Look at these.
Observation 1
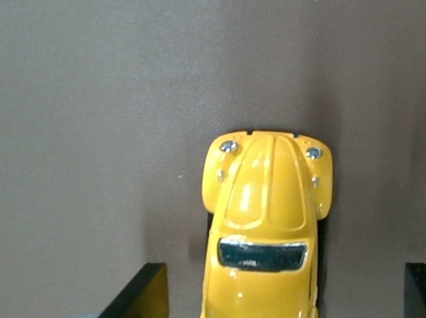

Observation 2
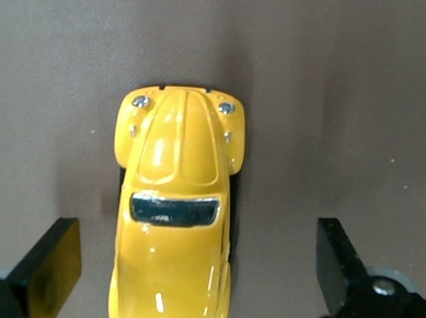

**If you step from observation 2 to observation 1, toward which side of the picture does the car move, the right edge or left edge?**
Right edge.

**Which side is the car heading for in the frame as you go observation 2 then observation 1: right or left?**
Right.

